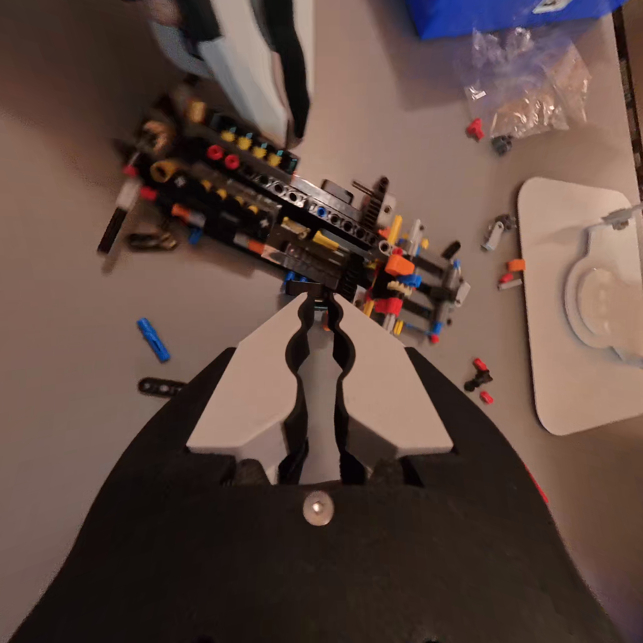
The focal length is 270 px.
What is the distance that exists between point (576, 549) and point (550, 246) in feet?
0.867

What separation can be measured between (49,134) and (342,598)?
21.6 centimetres

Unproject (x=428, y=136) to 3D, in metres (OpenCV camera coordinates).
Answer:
(0.083, -0.144, 0.209)

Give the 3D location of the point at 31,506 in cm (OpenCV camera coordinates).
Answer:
(-13.3, 8.5, 12.4)

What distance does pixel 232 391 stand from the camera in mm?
77

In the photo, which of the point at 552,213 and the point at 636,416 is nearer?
the point at 552,213

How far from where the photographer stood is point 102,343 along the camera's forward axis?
0.449 ft

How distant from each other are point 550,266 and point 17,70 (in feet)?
1.231

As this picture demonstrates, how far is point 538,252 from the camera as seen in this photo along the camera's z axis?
9.28 inches

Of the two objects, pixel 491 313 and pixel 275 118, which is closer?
pixel 275 118

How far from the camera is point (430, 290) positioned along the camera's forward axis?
0.191 metres

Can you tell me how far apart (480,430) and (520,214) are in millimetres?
241

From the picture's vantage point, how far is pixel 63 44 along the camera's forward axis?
5.46 inches

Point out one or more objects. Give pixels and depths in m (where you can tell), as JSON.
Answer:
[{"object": "clear plastic bag", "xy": [528, 87]}, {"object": "blue bin", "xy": [504, 14], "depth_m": 0.218}, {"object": "black beam", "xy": [160, 386], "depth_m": 0.140}, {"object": "blue pin", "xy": [153, 339], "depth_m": 0.139}]

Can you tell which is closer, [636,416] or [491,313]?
[491,313]

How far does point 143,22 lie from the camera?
0.151 meters

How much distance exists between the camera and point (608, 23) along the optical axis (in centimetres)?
29.3

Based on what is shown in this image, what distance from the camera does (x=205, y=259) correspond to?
15.5 cm
